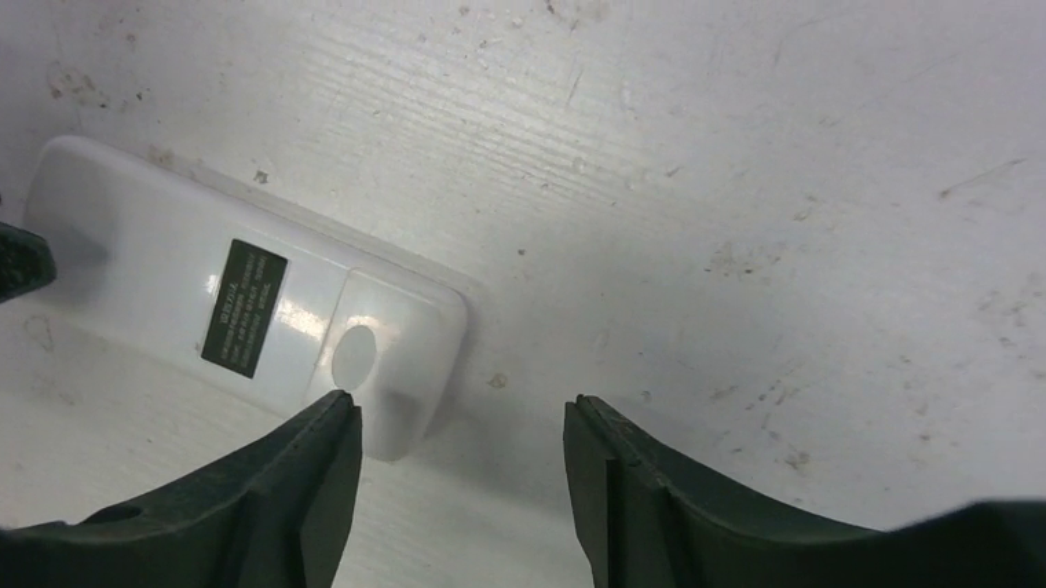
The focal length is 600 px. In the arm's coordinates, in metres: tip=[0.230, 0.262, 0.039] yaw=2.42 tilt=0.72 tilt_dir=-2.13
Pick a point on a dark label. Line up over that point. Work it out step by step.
Dark label: pixel (256, 267)
Going straight down, the gripper lands at: (478, 372)
Gap right in the picture: about -0.060 m
Gap up in the picture: about 0.033 m
Picture right, in the arm's axes = (cos(yaw), sin(yaw)) = (cos(2.42), sin(2.42)) = (-0.751, 0.661)
Picture up, in the arm's axes = (-sin(yaw), cos(yaw)) = (-0.661, -0.751)
Move = gap right * picture right + gap up * picture up = -0.060 * (-0.751, 0.661) + 0.033 * (-0.661, -0.751) = (0.023, -0.064) m
New position = tip + move = (0.230, 0.262) + (0.023, -0.064) = (0.253, 0.198) m
Length of the move = sqrt(0.023^2 + (-0.064)^2) = 0.068 m
Already lined up (within 0.02 m)? 0.068 >= 0.02, so no
